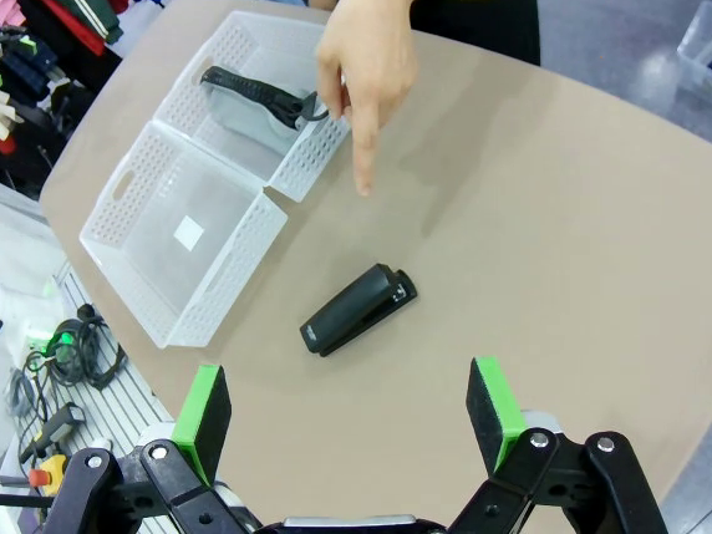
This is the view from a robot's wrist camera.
wondering how long the black stapler is
No need to be exact.
Answer: Approx. 0.12 metres.
